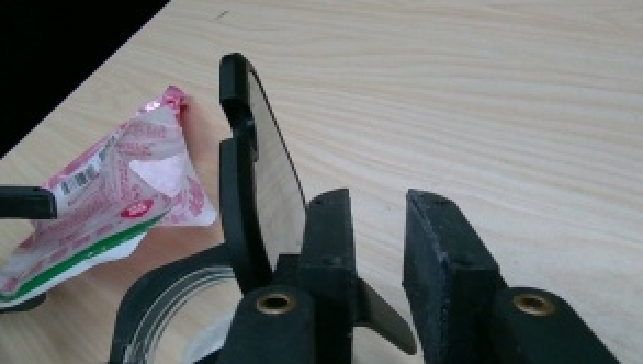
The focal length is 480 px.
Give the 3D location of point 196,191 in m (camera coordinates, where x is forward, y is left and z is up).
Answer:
(0.324, 0.084, -0.007)

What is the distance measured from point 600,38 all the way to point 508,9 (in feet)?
0.232

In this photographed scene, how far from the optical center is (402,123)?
313mm

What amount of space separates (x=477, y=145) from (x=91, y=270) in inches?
10.75

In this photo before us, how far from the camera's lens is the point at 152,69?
48.4 centimetres

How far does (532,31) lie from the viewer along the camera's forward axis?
321 millimetres

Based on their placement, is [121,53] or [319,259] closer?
[319,259]

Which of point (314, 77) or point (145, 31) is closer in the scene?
point (314, 77)

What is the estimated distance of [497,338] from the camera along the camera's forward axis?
68 millimetres

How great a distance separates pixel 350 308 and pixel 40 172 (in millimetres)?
451

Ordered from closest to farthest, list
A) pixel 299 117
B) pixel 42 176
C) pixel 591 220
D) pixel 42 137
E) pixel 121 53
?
1. pixel 591 220
2. pixel 299 117
3. pixel 42 176
4. pixel 42 137
5. pixel 121 53

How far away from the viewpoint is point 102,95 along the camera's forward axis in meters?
0.489

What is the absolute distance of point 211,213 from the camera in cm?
32.5

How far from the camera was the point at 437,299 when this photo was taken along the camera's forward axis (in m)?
0.078

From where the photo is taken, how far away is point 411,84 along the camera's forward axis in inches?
13.10

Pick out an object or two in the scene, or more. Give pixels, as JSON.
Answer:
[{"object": "bag", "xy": [121, 205]}, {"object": "lid", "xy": [251, 167]}]

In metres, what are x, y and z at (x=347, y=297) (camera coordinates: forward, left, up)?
(0.076, -0.004, -0.018)

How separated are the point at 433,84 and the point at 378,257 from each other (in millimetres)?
134
